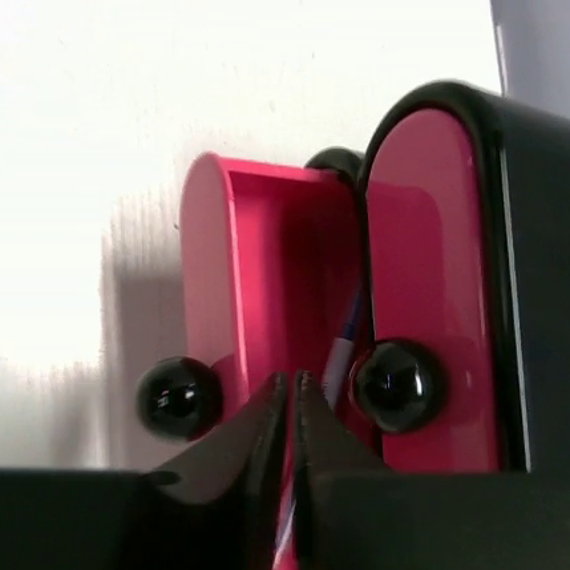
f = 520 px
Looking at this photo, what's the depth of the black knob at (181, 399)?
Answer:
about 6.9 in
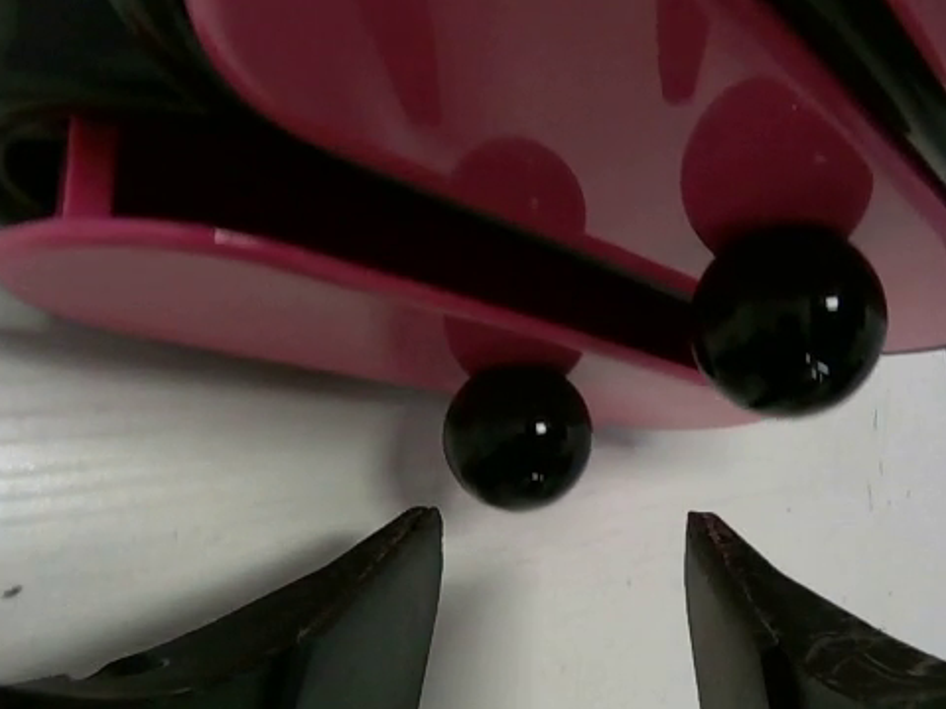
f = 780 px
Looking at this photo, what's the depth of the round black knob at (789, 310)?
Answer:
about 4.4 in
